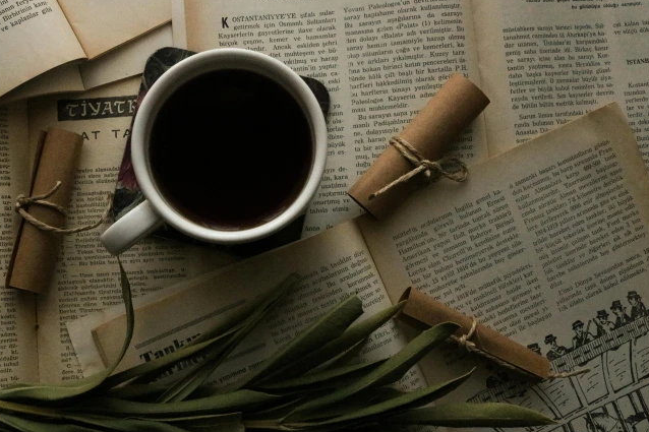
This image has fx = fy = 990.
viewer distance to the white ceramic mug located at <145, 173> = 45 cm
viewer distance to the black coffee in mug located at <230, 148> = 47 cm
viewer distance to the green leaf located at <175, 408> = 46 cm
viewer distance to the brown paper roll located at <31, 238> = 50 cm
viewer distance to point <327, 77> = 51 cm
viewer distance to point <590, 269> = 51 cm
